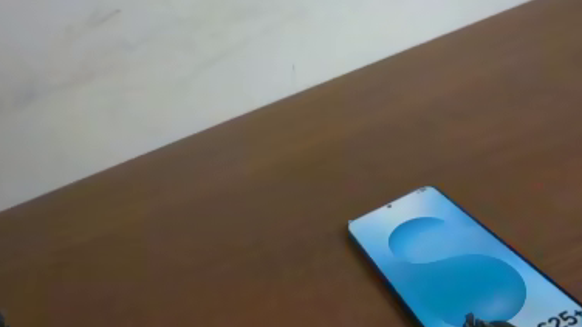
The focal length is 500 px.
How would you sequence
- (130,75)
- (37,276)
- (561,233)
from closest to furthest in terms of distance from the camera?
(561,233)
(37,276)
(130,75)

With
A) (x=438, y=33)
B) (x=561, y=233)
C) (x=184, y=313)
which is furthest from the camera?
(x=438, y=33)

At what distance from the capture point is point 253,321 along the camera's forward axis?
1.114 feet

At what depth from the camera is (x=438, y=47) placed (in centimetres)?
62.6

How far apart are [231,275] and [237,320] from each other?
4.9 cm

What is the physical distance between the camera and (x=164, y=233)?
461 millimetres

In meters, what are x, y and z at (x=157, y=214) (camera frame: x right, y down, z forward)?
(-0.134, 0.051, 0.492)

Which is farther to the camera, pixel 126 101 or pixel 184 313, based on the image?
pixel 126 101

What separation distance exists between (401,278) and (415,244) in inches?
1.20

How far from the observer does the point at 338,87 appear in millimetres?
619

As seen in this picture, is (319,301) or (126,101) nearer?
(319,301)

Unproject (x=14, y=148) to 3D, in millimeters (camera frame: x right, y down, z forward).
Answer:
(-335, -19, 580)

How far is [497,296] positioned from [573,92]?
25.5cm

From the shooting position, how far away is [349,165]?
469 mm

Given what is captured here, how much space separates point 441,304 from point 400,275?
0.115 feet

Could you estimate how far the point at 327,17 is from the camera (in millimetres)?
607

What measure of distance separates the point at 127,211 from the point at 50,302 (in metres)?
0.125

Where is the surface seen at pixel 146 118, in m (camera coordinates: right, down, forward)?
(-0.178, -0.055, 0.604)

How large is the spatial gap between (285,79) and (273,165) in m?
0.160

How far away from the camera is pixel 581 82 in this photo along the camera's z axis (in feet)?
1.547

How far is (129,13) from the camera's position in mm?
548

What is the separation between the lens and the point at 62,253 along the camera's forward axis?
48.2 cm

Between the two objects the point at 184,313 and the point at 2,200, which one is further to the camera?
the point at 2,200
